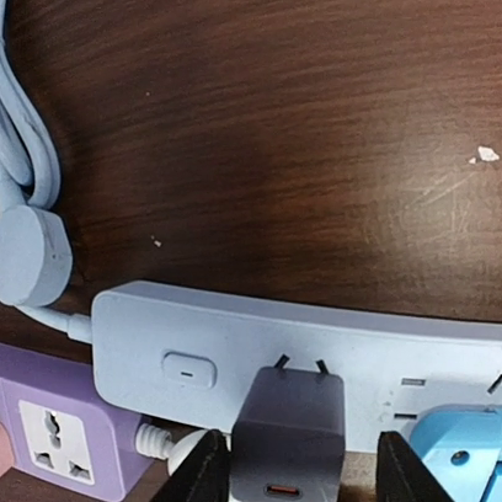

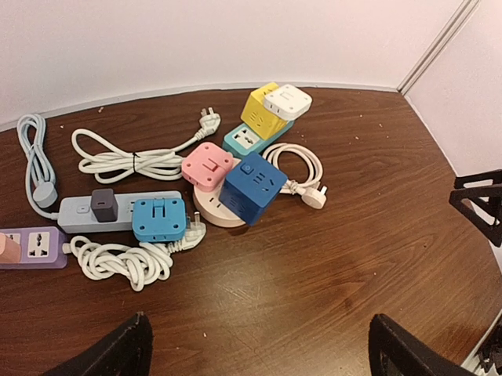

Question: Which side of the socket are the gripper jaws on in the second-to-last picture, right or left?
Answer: left

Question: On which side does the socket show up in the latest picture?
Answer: left

